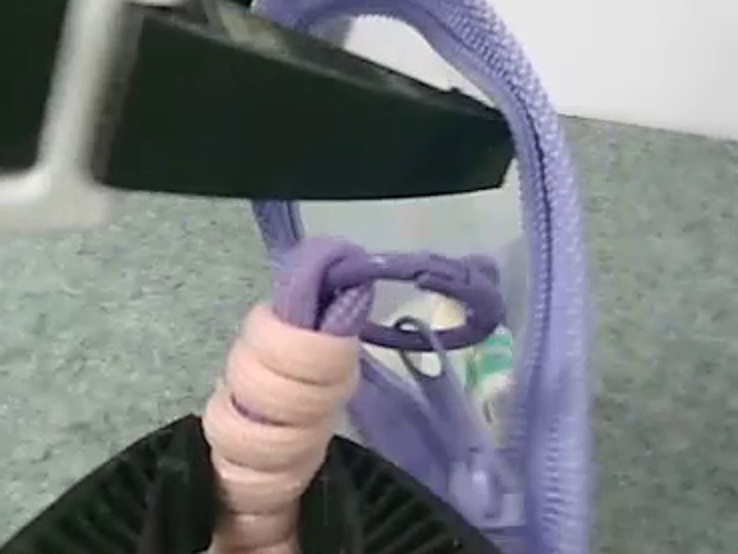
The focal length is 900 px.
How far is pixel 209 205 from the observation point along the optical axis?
1.657ft

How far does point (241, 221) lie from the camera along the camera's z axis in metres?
0.49

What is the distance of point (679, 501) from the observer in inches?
13.26

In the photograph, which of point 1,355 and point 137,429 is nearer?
point 137,429

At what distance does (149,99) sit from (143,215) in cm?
40.2

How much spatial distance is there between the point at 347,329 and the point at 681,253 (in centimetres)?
37.5

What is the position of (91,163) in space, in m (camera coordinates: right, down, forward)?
(-0.034, -0.014, 0.108)

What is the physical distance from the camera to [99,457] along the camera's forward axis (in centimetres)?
36.8

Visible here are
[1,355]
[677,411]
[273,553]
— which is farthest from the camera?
[1,355]

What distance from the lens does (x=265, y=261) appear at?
0.46 metres

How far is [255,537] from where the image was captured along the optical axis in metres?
0.11

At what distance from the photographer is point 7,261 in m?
0.48

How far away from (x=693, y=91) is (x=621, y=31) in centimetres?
5.3

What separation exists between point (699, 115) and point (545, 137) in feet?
1.39

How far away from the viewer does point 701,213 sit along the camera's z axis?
470mm

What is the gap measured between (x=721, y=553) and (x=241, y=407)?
0.869 ft

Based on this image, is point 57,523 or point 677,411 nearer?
point 57,523

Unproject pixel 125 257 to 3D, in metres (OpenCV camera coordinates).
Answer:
(-0.129, -0.011, 0.472)

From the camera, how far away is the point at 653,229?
462mm

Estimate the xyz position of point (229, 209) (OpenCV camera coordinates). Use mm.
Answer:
(-78, -38, 500)

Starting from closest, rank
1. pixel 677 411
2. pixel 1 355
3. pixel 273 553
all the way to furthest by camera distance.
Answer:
pixel 273 553 < pixel 677 411 < pixel 1 355

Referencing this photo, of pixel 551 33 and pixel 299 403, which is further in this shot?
pixel 551 33
